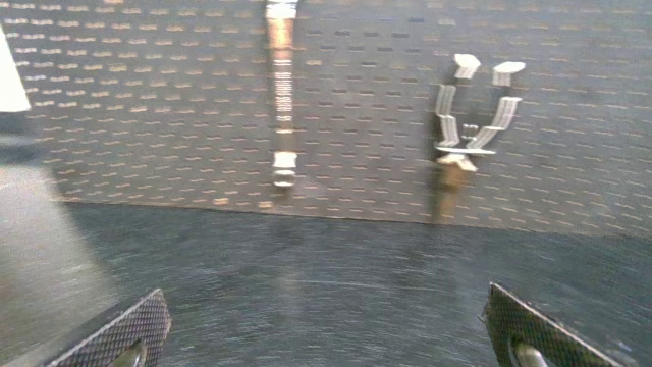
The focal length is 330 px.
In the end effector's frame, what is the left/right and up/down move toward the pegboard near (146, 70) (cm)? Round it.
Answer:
left 19 centimetres and up 3 centimetres
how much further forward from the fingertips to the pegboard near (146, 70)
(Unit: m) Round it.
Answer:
0.26 metres
